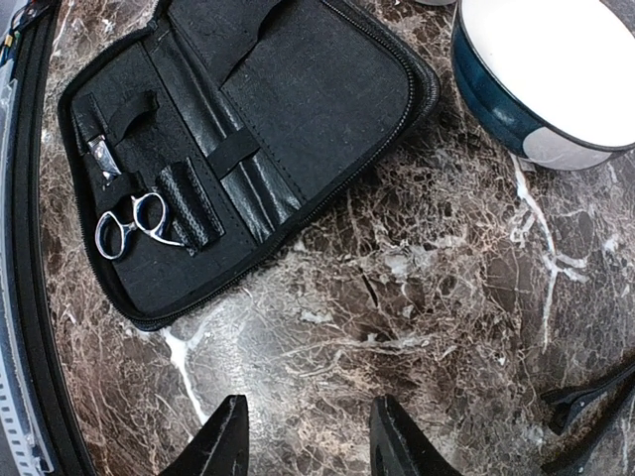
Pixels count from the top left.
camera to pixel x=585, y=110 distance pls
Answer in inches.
Somewhere near 4.0 inches.
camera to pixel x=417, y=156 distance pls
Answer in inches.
Somewhere near 6.9 inches.
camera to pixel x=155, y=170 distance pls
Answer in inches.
Somewhere near 7.6 inches.
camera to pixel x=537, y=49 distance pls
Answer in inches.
Somewhere near 4.3 inches.
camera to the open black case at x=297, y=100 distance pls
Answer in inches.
Somewhere near 6.4 inches.
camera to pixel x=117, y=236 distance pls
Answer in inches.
Somewhere near 7.4 inches.
